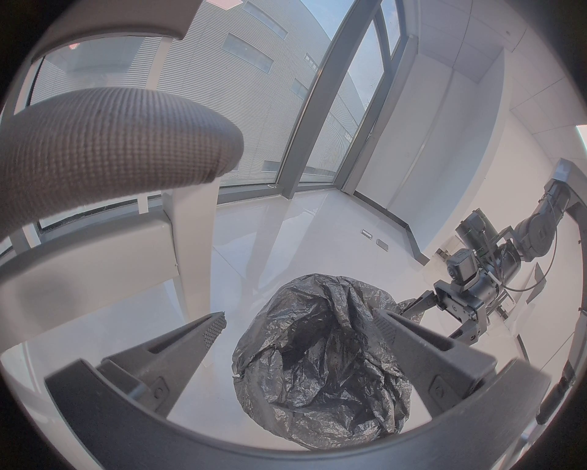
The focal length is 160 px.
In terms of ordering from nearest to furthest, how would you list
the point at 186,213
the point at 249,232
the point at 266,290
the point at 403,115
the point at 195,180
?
the point at 195,180
the point at 186,213
the point at 266,290
the point at 249,232
the point at 403,115

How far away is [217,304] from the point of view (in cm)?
42.0

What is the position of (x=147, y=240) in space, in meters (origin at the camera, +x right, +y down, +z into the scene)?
(-0.075, 0.002, 0.064)

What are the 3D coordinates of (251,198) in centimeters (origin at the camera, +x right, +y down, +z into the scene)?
(-27.4, -24.0, 99.9)

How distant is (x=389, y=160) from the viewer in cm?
190.7

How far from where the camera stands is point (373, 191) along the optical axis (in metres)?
2.16

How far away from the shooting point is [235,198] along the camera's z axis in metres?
0.89

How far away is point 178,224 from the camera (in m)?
0.07

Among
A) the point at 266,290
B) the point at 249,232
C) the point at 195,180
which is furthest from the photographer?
the point at 249,232

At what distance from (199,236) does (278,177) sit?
46.84 inches

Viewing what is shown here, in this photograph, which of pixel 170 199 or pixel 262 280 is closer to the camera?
pixel 170 199

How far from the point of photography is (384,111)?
5.496 feet

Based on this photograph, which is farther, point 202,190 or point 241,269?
point 241,269

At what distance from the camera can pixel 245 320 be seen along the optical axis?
1.367 feet

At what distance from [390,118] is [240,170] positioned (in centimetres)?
222.6

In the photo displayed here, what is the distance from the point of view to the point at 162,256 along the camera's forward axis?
0.249 feet

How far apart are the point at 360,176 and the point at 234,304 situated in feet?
7.59

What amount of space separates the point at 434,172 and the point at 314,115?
1938 mm

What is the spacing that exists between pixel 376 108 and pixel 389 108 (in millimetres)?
210

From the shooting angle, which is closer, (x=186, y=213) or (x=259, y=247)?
(x=186, y=213)

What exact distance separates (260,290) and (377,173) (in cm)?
229.4

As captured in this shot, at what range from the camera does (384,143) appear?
72.88 inches

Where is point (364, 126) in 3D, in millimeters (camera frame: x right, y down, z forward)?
(980, -1514, 1822)
